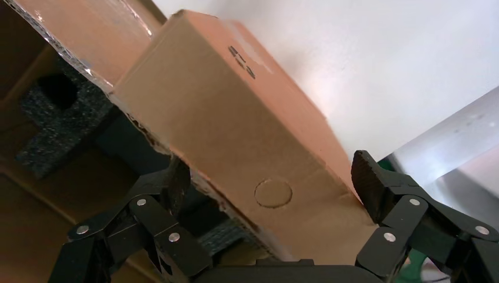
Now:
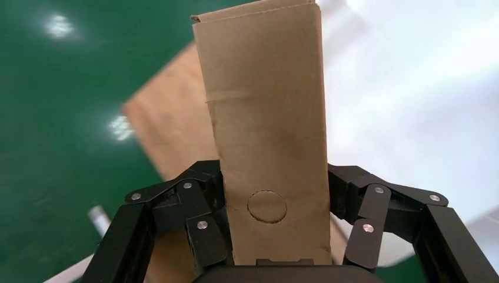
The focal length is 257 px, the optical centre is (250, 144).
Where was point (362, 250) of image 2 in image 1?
on the gripper
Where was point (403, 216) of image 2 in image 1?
on the gripper
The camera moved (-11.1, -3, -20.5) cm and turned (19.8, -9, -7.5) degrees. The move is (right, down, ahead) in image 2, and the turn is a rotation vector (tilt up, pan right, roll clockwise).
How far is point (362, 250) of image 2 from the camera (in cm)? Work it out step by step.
Same point in image 1: it moves with the camera, so can't triangulate
Depth ≈ 8.1 cm
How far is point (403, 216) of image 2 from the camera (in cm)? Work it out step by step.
Same point in image 1: it moves with the camera, so can't triangulate
Depth ≈ 10.8 cm
